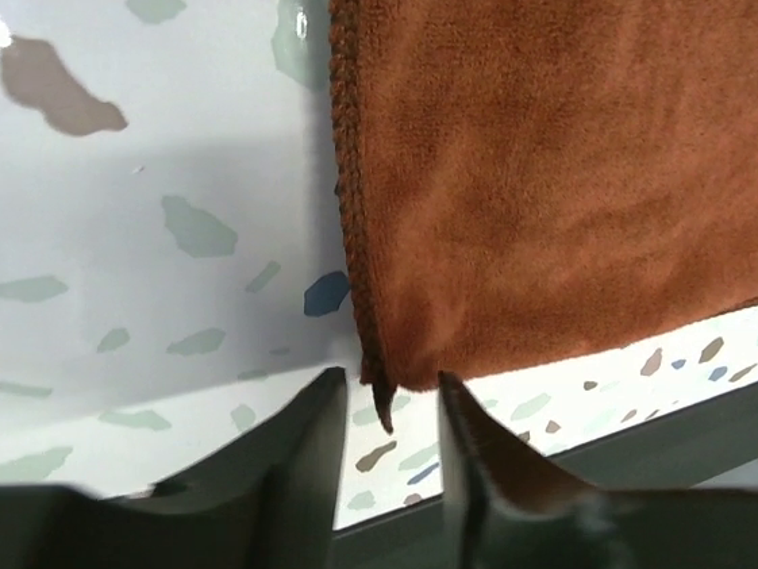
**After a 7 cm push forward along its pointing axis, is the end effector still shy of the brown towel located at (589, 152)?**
no

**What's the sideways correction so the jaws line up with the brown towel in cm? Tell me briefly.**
Maybe 5.1 cm right.

